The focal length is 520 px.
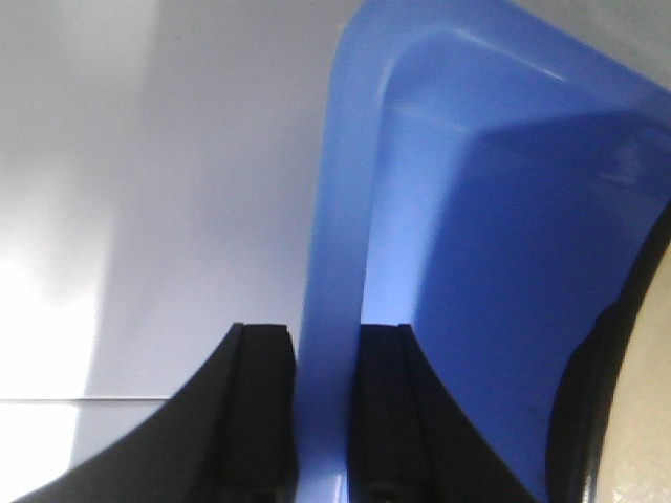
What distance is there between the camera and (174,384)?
0.604 ft

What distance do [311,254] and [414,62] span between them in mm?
48

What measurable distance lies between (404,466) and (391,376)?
0.019 meters

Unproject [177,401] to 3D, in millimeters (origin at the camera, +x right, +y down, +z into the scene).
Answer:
(-21, 25, 76)

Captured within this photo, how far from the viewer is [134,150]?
0.576 ft

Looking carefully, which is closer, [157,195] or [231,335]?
[231,335]

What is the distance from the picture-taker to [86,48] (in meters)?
0.165

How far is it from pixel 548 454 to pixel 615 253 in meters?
0.145

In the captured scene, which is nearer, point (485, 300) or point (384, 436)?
point (384, 436)

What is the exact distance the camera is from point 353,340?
3.62 inches

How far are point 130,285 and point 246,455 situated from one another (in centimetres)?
12.2

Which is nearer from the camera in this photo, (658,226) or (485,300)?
(658,226)

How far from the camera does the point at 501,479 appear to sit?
2.54 inches

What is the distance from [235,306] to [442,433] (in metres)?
0.128

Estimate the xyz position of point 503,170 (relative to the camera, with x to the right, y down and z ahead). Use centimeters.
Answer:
(6.9, -2.2, 19.8)

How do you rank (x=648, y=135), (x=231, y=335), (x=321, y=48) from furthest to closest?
(x=321, y=48) → (x=648, y=135) → (x=231, y=335)

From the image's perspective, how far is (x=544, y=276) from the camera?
0.703ft

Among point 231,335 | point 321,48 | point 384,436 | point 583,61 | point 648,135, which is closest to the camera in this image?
point 384,436

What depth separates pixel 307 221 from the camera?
19.9 centimetres

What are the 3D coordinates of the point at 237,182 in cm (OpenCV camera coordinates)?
(-3.1, -1.7, 18.8)

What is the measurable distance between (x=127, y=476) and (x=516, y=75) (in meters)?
0.119

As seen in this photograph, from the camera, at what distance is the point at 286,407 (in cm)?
8.1

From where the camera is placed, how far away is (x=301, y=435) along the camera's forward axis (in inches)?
3.39
